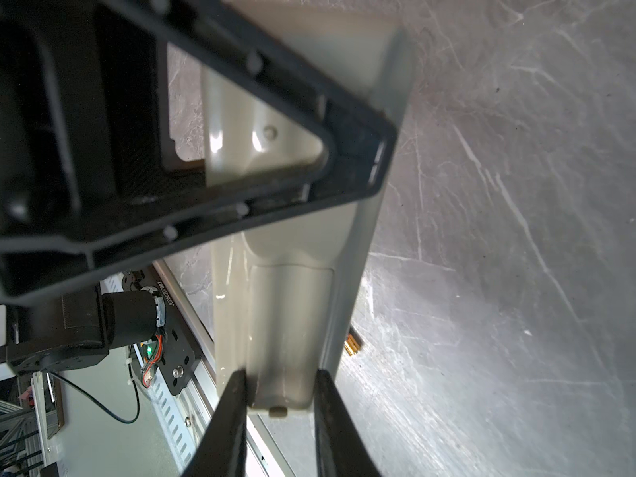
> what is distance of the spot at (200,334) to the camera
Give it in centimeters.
About 30.6 centimeters.
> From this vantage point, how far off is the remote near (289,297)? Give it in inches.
About 3.1 inches.
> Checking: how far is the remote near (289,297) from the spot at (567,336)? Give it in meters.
About 0.164 meters.
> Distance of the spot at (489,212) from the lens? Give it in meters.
About 0.179 meters.
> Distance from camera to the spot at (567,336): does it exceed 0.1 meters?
Yep.
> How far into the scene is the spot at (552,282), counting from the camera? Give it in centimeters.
About 16.4 centimeters.
